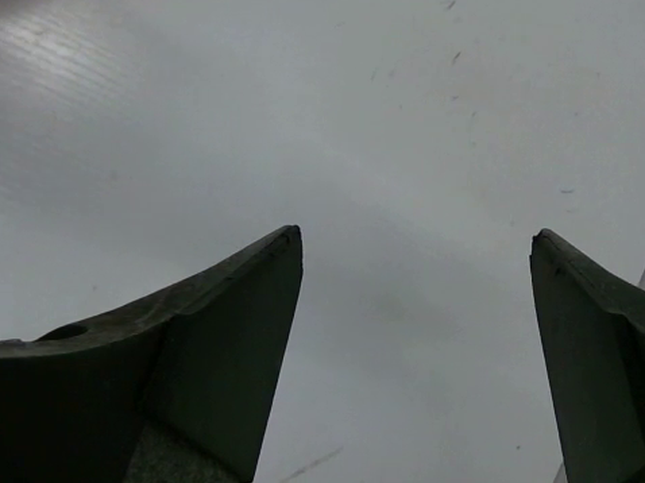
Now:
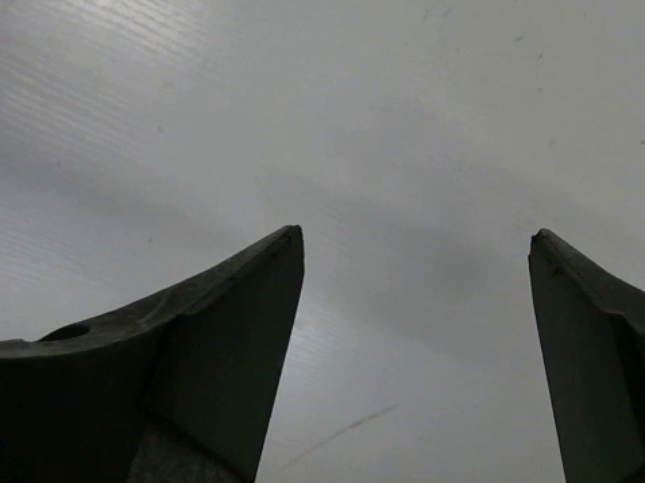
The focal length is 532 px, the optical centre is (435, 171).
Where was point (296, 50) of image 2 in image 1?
[251, 103]
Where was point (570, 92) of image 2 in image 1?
[499, 146]
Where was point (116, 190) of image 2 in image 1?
[62, 237]
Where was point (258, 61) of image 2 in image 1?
[214, 112]
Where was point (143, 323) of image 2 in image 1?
on the gripper
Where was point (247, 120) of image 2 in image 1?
[201, 168]
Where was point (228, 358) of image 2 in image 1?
on the gripper
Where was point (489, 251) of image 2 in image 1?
[427, 293]
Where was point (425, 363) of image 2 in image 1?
[367, 405]
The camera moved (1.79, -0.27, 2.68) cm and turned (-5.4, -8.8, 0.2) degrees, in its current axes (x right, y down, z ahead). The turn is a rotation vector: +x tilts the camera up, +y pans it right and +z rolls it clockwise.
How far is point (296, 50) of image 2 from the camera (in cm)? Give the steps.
In image 1: (251, 103)
Lens distortion: small
Without the rotation = (251, 103) rotated by (5.4, 8.8, -0.2) degrees = (336, 55)
Parallax in x = 336 - 296 = 40 px
Pixels from centre = 336 - 435 = -99 px
Depth = (focal length * move right - pixels from centre * move ahead) / parallax = (532 * 1.79 - (-99) * 2.68) / 40 = (952.28 - (-265.32)) / 40 = 1217.6 / 40 = 30.4 cm
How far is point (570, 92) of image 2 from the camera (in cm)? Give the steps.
In image 1: (499, 146)
Lens distortion: small
Without the rotation = (499, 146) rotated by (5.4, 8.8, -0.2) degrees = (585, 93)
Parallax in x = 585 - 570 = 15 px
Pixels from centre = 585 - 435 = 150 px
Depth = (focal length * move right - pixels from centre * move ahead) / parallax = (532 * 1.79 - 150 * 2.68) / 15 = (952.28 - 402) / 15 = 550.28 / 15 = 36.7 cm
